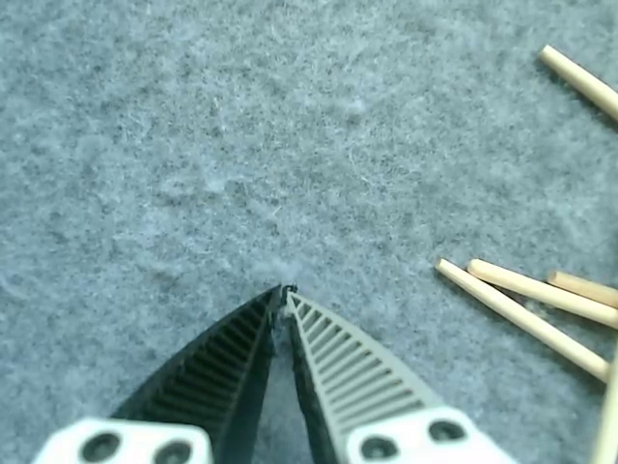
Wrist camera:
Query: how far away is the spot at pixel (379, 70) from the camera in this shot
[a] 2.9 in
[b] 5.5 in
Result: [b]
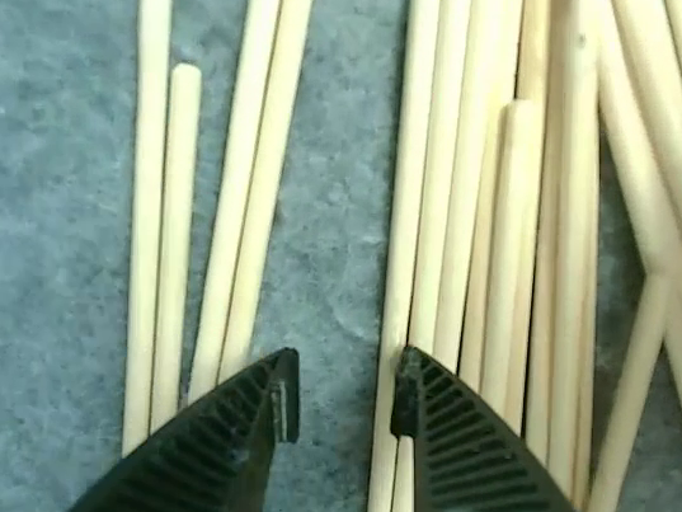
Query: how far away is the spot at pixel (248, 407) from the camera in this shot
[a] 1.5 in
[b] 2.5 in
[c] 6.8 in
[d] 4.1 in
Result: [d]
